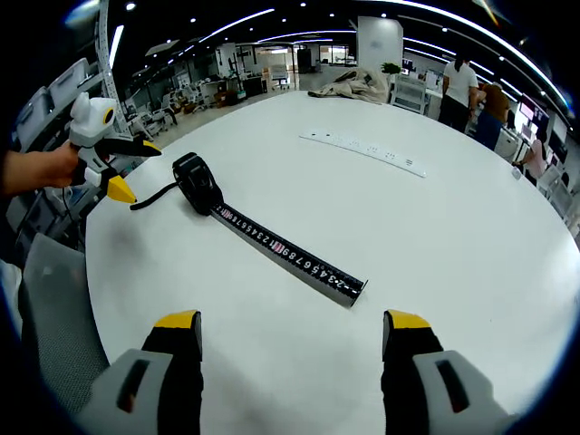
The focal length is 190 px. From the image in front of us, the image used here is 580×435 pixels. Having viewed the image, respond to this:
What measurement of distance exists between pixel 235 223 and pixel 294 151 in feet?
0.72

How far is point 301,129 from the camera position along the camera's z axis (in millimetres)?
471

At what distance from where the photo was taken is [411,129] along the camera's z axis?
0.49 m

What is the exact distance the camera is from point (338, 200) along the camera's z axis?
27.7cm

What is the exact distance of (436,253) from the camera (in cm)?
20.3

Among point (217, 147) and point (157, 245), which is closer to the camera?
point (157, 245)

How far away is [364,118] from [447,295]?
22.69 inches

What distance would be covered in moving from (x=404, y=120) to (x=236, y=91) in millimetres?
4723

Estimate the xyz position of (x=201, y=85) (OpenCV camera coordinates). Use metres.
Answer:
(-2.391, -3.616, 3.599)

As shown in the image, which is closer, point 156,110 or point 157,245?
point 157,245

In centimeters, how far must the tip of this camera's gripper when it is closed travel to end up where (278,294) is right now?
7.0

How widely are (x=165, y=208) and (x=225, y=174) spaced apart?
0.14 m

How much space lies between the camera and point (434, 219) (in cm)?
24.0

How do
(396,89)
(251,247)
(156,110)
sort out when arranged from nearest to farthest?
(251,247), (396,89), (156,110)

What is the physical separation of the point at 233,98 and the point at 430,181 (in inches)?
189.49

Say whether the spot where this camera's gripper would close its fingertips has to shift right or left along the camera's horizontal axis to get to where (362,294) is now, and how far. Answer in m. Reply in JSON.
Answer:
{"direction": "right", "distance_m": 0.068}

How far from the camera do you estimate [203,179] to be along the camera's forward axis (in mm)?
246

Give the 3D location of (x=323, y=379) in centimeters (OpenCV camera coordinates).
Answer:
(2.8, 14.1, 13.1)

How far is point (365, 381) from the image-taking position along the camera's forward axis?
12.4cm

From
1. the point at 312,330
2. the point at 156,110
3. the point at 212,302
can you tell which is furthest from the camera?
the point at 156,110

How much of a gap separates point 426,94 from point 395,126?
2.65 metres

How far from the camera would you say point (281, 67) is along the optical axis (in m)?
4.35

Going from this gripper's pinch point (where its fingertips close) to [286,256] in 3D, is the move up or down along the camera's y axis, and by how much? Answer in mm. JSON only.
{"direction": "up", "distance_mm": 27}

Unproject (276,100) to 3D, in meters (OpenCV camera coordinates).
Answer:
(-0.078, -0.581, 0.760)

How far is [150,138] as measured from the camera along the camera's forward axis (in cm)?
296.2

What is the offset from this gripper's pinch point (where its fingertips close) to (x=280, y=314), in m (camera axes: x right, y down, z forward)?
(-0.017, 0.028, 0.052)
